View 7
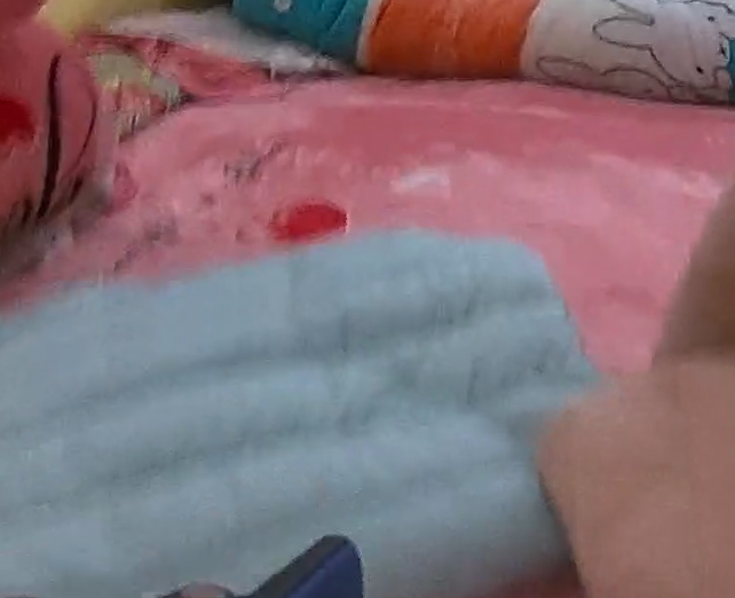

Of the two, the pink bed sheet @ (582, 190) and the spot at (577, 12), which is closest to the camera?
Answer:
The pink bed sheet @ (582, 190).
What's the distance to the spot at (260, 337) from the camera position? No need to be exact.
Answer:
37 cm.
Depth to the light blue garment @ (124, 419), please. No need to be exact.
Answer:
33 cm.
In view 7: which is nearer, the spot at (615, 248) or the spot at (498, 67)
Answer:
The spot at (615, 248).
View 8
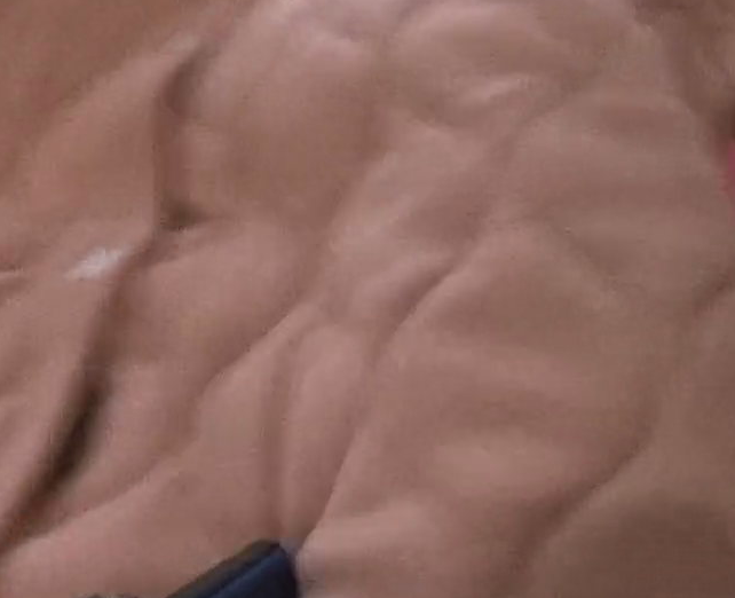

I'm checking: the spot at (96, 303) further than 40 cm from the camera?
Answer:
No.
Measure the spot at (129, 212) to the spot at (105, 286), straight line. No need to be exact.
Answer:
3 cm.
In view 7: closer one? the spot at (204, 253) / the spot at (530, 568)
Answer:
The spot at (530, 568).
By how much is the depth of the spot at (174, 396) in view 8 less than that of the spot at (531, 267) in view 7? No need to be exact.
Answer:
25 cm.
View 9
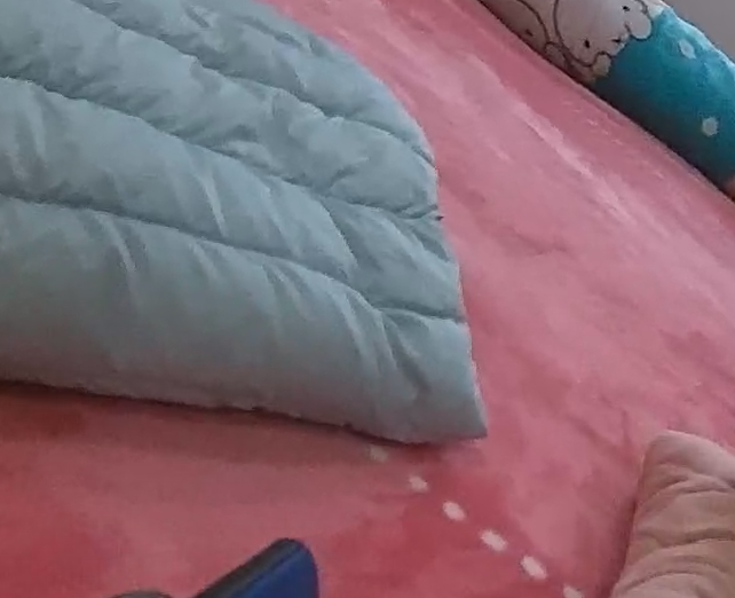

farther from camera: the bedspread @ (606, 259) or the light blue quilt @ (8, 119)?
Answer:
The bedspread.
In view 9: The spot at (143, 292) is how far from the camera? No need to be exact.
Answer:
23 cm.
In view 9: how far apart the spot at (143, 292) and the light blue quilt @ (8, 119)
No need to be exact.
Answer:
6 cm.
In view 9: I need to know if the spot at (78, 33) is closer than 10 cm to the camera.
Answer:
No.
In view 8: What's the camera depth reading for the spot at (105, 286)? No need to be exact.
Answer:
20 cm.
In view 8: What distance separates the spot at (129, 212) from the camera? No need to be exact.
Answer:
21 cm.
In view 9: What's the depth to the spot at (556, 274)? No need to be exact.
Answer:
47 cm.
